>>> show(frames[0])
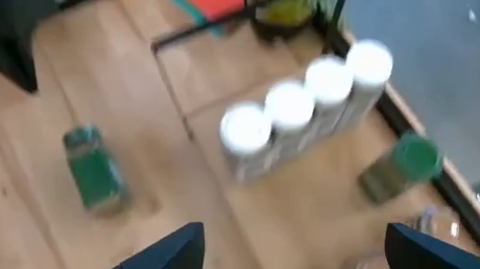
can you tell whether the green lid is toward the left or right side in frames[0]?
right

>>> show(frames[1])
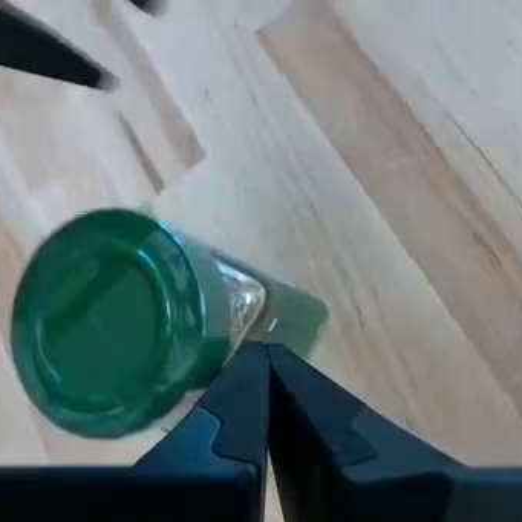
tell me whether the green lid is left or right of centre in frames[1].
left

